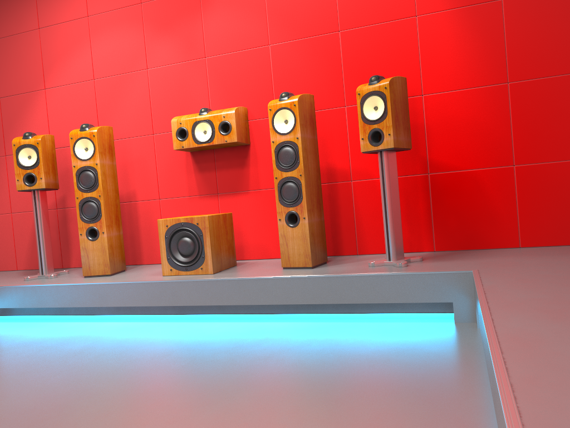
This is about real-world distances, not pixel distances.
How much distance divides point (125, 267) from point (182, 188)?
713 mm

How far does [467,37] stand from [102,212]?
2.61m

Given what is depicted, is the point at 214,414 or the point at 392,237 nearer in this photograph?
the point at 214,414

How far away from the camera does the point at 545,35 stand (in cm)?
290

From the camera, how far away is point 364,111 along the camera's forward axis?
274cm

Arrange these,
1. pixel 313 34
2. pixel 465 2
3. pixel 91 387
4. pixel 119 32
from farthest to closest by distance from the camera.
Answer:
pixel 119 32, pixel 313 34, pixel 465 2, pixel 91 387

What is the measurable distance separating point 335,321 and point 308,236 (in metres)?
0.53

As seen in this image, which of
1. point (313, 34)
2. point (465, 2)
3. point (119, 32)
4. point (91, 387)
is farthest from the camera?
point (119, 32)

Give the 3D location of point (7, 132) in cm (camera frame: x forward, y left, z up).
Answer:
(426, 240, 70)

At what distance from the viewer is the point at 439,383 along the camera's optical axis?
5.49 ft

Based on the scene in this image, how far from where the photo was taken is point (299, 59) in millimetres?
3389

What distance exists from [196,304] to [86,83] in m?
2.21

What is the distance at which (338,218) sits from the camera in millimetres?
3361

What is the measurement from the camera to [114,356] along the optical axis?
91.5 inches

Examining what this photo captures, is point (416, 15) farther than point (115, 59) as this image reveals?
No

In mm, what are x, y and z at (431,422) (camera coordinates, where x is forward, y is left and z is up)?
(1403, -415, -591)

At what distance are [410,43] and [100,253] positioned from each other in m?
2.47

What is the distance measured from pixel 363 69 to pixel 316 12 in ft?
1.68

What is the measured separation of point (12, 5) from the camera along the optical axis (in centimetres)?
417

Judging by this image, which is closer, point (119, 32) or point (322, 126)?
point (322, 126)

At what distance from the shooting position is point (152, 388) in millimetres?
1864

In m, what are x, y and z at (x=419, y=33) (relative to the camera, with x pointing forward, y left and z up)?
(3.13, -0.85, 1.14)

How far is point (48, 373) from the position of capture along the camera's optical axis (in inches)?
84.6
